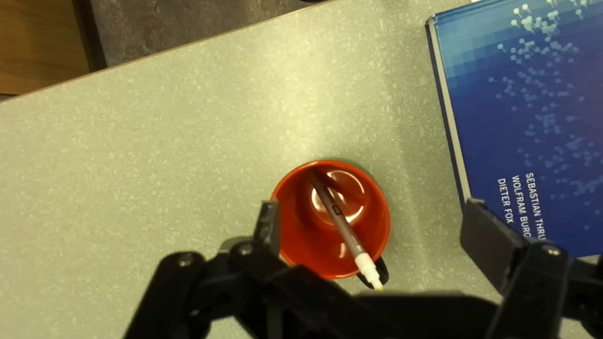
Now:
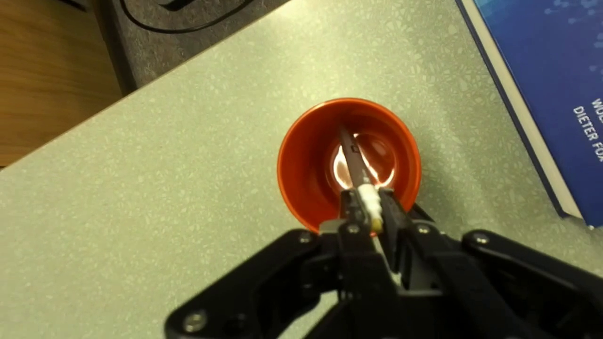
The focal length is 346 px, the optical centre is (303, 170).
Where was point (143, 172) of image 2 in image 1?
[115, 150]
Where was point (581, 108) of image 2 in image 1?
[504, 180]
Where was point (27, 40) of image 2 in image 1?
out of view
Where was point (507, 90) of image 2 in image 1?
[454, 146]
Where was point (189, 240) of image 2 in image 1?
[156, 220]
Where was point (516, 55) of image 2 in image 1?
[467, 126]
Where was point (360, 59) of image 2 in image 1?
[339, 88]
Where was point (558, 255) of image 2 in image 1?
[464, 279]
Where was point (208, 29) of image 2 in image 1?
out of view
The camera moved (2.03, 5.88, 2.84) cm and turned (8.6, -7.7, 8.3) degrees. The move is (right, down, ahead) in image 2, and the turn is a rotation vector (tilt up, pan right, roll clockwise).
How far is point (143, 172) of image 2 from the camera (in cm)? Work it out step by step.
In image 1: (115, 150)
Lens distortion: small
Without the rotation = (115, 150) rotated by (-8.6, 7.7, -8.3) degrees = (173, 224)
Shift in y = 224 − 172 = 52 px
Pixels from centre = 224 − 170 = 54 px
Depth = (focal length × move down − pixels from centre × move ahead) / shift = (346 × 5.88 − 54 × 2.84) / 52 = (2034.48 − 153.36) / 52 = 1881.12 / 52 = 36.2 cm
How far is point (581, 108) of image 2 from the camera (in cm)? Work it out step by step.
In image 1: (504, 180)
Lens distortion: small
Without the rotation = (504, 180) rotated by (-8.6, 7.7, -8.3) degrees = (577, 200)
Shift in y = 200 − 108 = 92 px
Pixels from centre = 200 − 170 = 30 px
Depth = (focal length × move down − pixels from centre × move ahead) / shift = (346 × 5.88 − 30 × 2.84) / 92 = (2034.48 − 85.2) / 92 = 1949.28 / 92 = 21.2 cm
